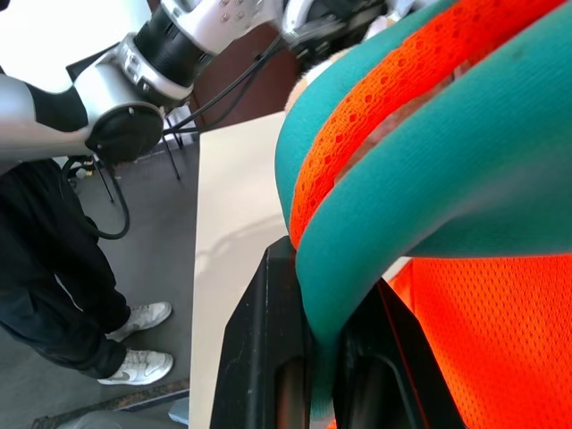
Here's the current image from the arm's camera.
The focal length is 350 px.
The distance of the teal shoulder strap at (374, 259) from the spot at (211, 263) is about 36.8 cm.
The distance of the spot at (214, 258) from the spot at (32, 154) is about 20.6 cm.
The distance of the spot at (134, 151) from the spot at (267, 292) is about 30.5 cm.
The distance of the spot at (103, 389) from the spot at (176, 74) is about 99.3 cm.
